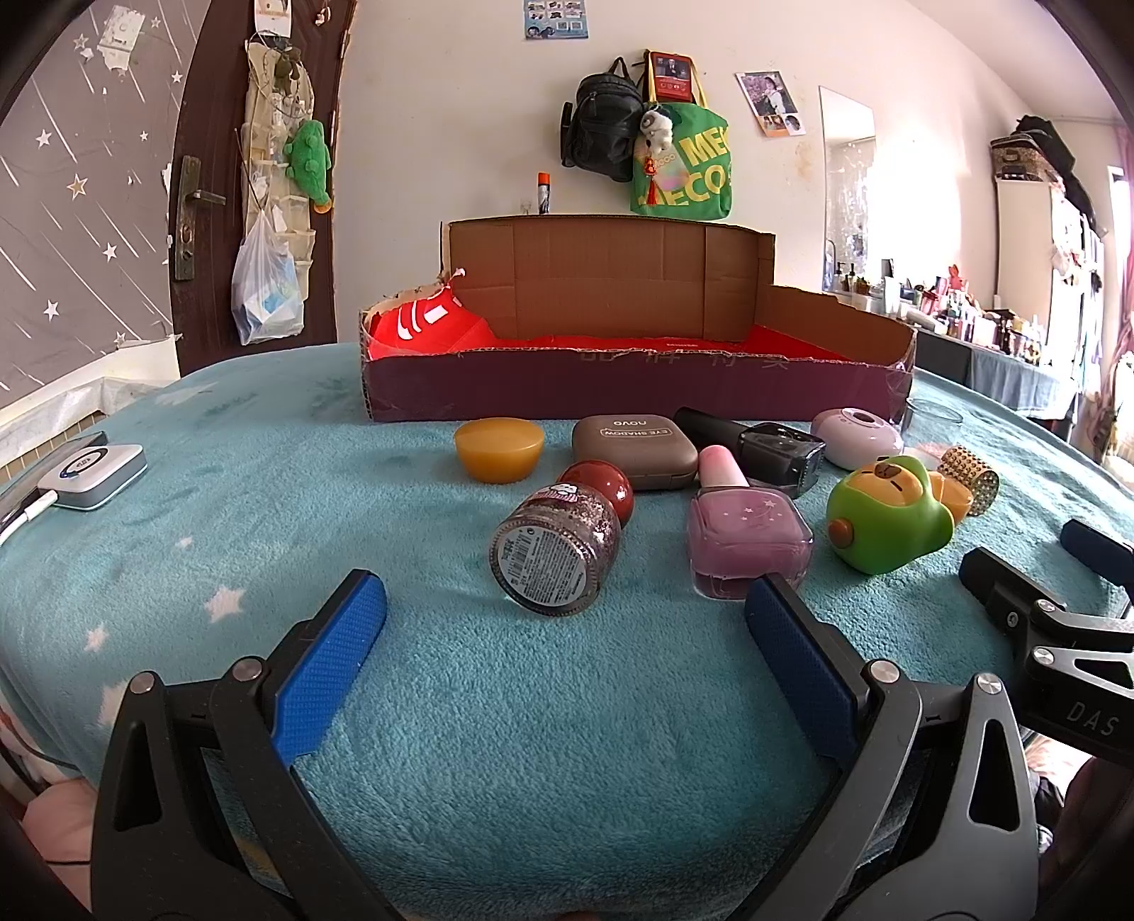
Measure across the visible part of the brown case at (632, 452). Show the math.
Actual size: about 4.9 cm
Endpoints: (573, 453), (697, 451)
Size in pixels = sqrt((697 - 573)^2 + (453 - 451)^2) = 124 px
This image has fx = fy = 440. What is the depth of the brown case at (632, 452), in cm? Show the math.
Distance = focal length * actual size / size in pixels = 440 * 4.9 / 124 = 17.4 cm
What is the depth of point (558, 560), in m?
0.10
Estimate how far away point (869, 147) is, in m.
1.11
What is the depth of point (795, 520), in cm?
11.4
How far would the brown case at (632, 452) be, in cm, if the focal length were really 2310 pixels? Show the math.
Distance = focal length * actual size / size in pixels = 2310 * 4.9 / 124 = 91.3 cm
